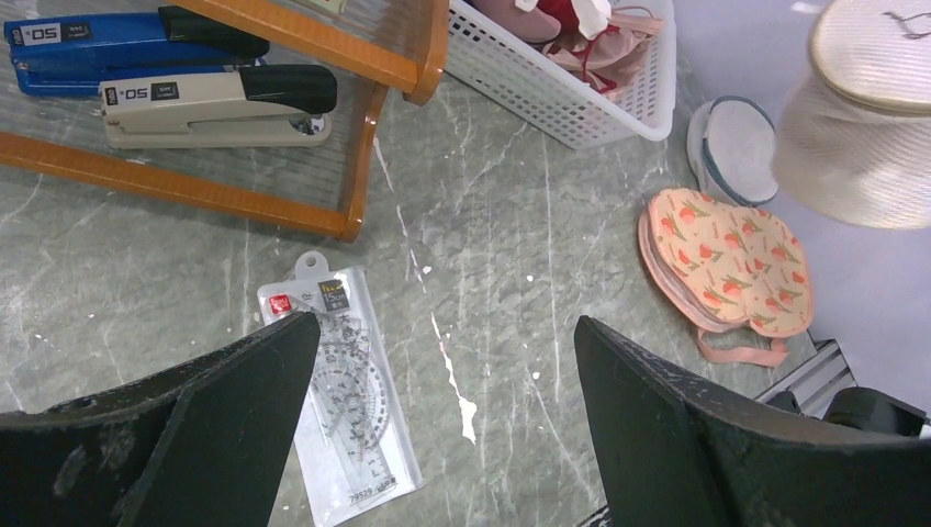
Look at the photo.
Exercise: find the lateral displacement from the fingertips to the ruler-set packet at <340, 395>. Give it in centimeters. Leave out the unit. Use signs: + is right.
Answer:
-8.6
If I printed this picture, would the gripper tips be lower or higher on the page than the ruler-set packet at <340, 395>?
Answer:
higher
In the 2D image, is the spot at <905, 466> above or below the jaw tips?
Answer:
below
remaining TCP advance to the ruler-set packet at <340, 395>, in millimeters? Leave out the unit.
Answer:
65
